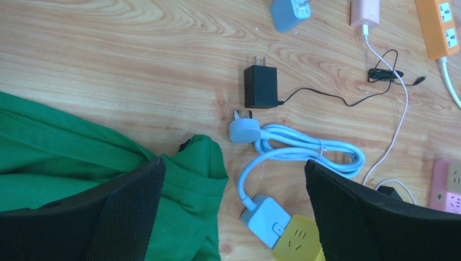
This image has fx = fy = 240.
<question>How far does the TCP still need to travel forward to reach the level of the green cloth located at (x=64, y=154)? No need to be exact. Use a full sentence.</question>
<answer>Counting only the direction the gripper points, the green cloth is ahead of the jaw tips by 33 mm.</answer>
<question>For alignment with the black adapter located at (x=260, y=74), would you move the gripper left or right? Use a full sentence.</question>
<answer>Aligning the TCP with the black adapter located at (x=260, y=74) requires a shift to the right.</answer>
<question>Measured only along the gripper's pointing direction, how far away from the fingertips is the black adapter located at (x=260, y=74)? No need to be exact. Use a full sentence.</question>
<answer>The forward offset of the black adapter located at (x=260, y=74) from the gripper's fingertips along the gripper's pointing direction is 151 mm.</answer>
<question>Current distance from fingertips to the plug located at (x=266, y=219)? No need to be exact. Use a full sentence.</question>
<answer>The gap from the gripper tips to the plug located at (x=266, y=219) is around 151 mm.</answer>
<question>The green cloth left of the gripper?</question>
<answer>Yes</answer>
